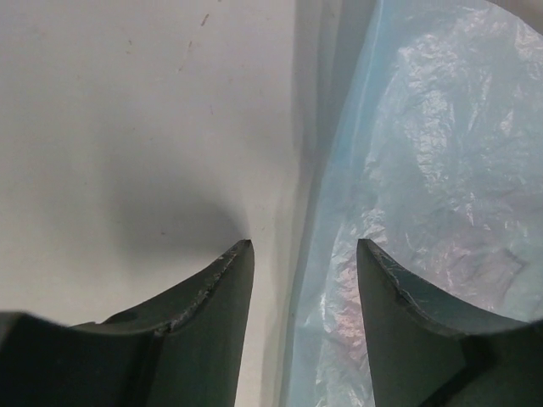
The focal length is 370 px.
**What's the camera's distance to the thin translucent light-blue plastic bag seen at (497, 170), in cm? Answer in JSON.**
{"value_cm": 19}

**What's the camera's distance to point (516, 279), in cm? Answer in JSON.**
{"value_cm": 22}

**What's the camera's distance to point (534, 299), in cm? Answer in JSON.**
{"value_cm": 23}

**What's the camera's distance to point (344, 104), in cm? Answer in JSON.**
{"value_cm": 16}

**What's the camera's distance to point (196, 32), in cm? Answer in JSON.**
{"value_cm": 14}

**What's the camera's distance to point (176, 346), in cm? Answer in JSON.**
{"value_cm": 7}

